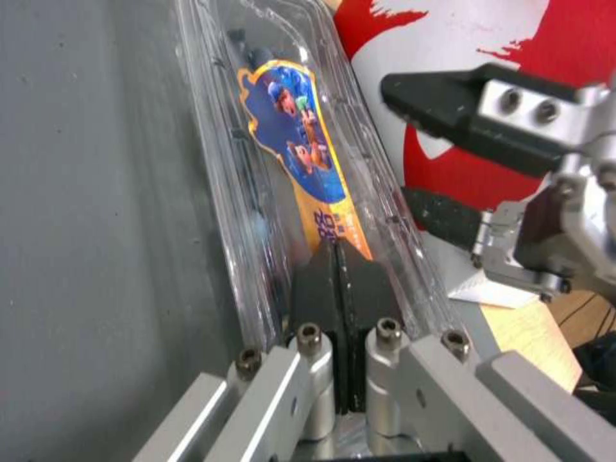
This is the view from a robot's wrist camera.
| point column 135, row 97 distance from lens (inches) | 5.6 |
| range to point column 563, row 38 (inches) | 7.5 |
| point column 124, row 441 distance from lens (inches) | 3.4 |
